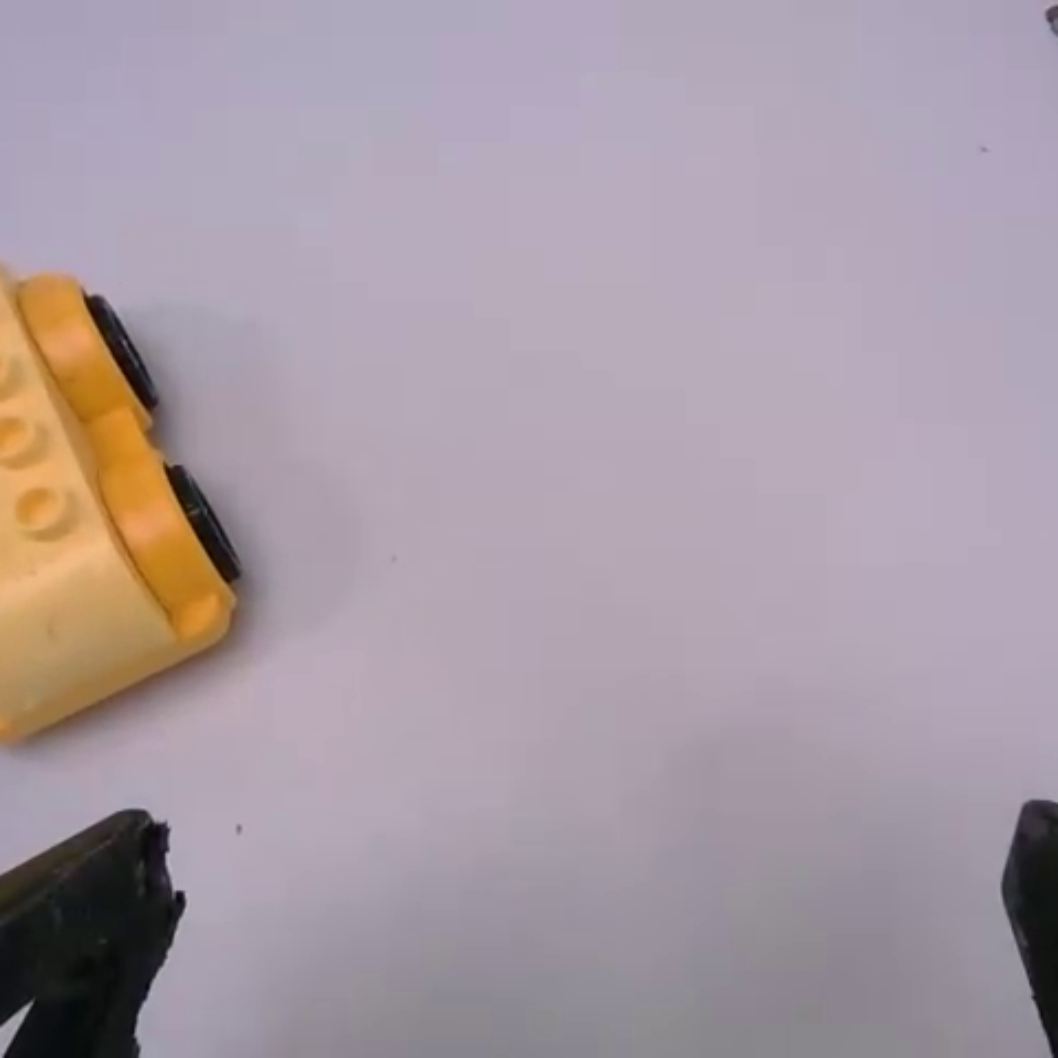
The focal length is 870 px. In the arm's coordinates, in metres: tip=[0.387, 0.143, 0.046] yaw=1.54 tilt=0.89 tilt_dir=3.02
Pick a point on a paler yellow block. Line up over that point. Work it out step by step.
Paler yellow block: pixel (58, 567)
Where the gripper would land: (546, 890)
Offset right in the picture ~ -0.087 m
Offset up in the picture ~ 0.050 m
Picture right, in the arm's axes = (cos(yaw), sin(yaw)) = (cos(1.54), sin(1.54)) = (0.031, 1.000)
Picture up, in the arm's axes = (-sin(yaw), cos(yaw)) = (-1.000, 0.031)
Move = offset right * picture right + offset up * picture up = -0.087 * (0.031, 1.000) + 0.050 * (-1.000, 0.031) = (-0.053, -0.085) m
New position = tip + move = (0.387, 0.143) + (-0.053, -0.085) = (0.334, 0.058) m
Length of the move = sqrt((-0.053)**2 + (-0.085)**2) = 0.100 m
Already lined up (within 0.02 m)? 0.100 >= 0.02, so no
